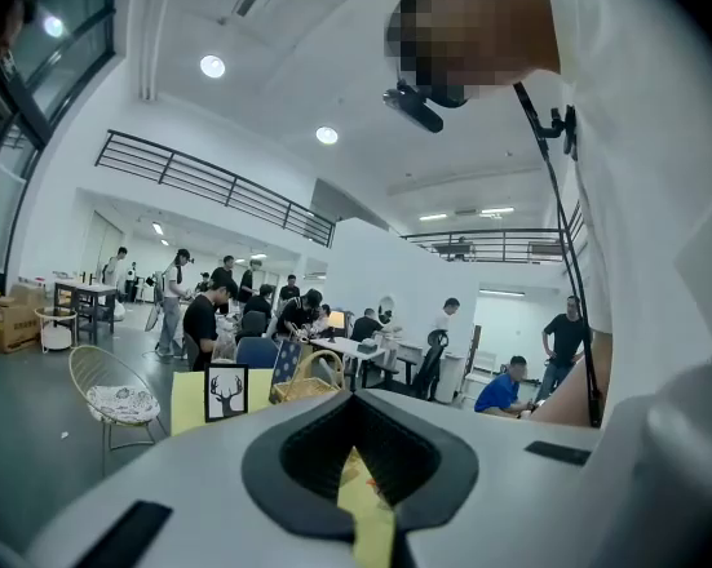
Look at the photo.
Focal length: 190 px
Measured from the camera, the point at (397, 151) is 495 cm away.
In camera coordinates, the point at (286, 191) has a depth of 472 cm.
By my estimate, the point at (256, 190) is 415 cm from the camera.
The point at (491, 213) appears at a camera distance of 630 cm.
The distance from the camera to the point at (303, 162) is 497 cm.
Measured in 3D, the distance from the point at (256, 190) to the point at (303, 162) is 170 cm.
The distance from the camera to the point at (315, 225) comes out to 580 cm.
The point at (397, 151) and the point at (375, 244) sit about 293 cm from each other.
